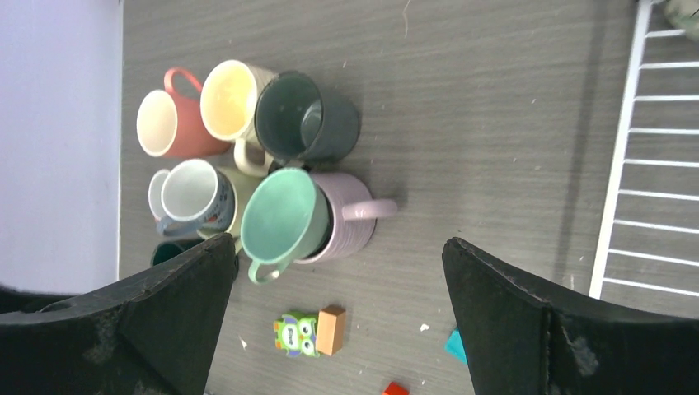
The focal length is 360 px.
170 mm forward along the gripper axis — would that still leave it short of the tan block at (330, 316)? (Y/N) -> N
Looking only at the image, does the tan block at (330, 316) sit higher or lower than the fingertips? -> The tan block at (330, 316) is lower in the image.
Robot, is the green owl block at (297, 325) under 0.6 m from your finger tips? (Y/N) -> Y
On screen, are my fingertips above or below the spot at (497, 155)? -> The fingertips appear below the spot at (497, 155) in the picture.
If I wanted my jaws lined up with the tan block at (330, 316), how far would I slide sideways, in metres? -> Roughly 0.014 m left for the tan block at (330, 316).
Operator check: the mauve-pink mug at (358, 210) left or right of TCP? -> Confirmed: right.
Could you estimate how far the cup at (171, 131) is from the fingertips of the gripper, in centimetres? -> I estimate 38.3 cm.
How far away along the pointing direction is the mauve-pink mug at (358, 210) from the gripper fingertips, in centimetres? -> Around 13.1 cm to go.
